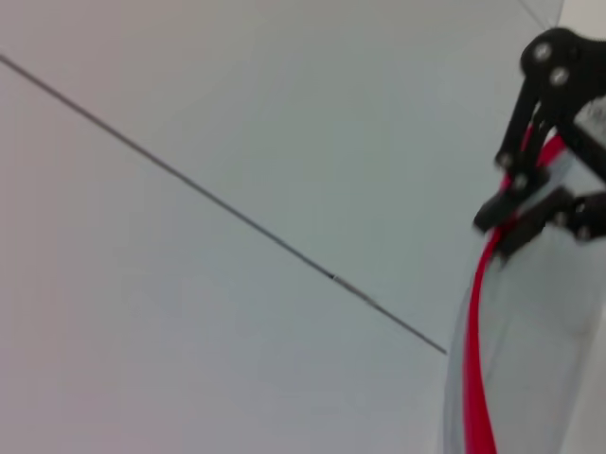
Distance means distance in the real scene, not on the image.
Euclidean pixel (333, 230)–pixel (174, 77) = 158mm.
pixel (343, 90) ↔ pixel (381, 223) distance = 110mm.
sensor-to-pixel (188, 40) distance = 382mm.
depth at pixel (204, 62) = 388mm.
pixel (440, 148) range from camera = 517mm.
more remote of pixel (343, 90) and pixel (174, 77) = Pixel (343, 90).
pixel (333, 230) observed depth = 436mm.
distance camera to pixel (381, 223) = 464mm.
